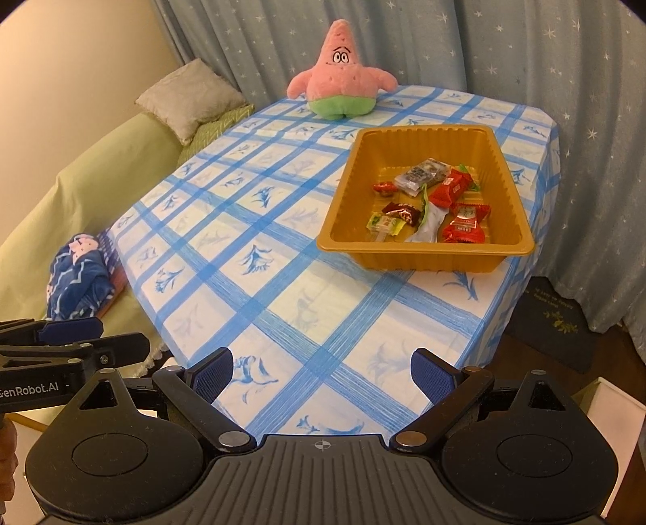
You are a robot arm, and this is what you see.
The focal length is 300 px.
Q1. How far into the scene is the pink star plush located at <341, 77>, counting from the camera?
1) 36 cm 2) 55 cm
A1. 2

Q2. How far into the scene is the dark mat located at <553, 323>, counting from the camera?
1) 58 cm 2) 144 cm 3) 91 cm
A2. 3

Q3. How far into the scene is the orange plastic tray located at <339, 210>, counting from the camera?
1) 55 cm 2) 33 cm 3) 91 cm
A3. 2

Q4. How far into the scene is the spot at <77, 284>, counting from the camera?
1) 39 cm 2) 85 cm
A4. 2

